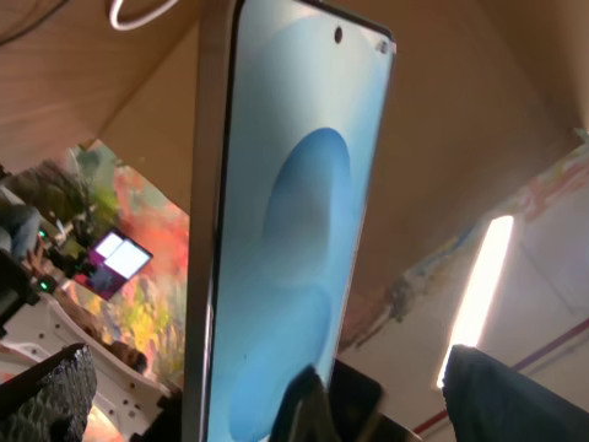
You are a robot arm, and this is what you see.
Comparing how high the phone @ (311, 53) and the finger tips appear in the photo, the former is higher.
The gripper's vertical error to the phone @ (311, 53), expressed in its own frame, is 2.7 inches up.
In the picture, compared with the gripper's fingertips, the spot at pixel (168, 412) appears lower.
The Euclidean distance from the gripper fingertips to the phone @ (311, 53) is 2.8 inches.
